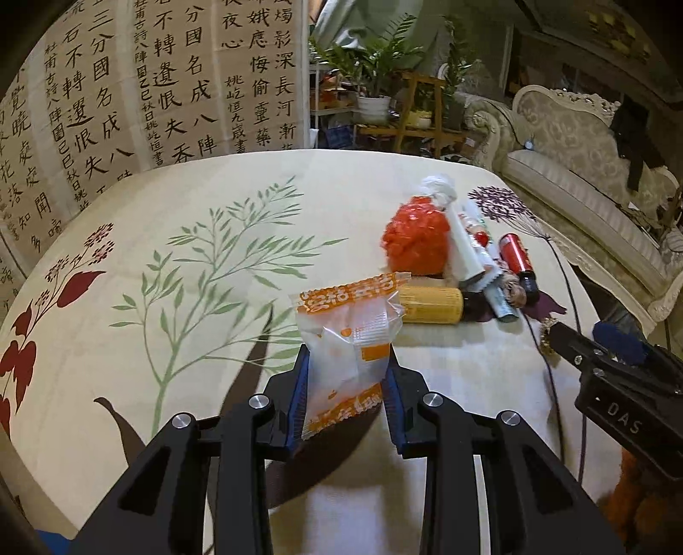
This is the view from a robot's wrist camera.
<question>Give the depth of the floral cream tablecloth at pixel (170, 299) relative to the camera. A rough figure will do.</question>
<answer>17 cm</answer>
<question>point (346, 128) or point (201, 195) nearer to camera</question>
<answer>point (201, 195)</answer>
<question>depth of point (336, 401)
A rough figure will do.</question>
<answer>11 cm</answer>
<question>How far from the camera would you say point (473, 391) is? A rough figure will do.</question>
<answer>13 cm</answer>
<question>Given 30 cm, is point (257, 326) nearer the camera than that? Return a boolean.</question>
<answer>true</answer>
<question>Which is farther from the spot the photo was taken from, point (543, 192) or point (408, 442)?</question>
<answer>point (543, 192)</answer>
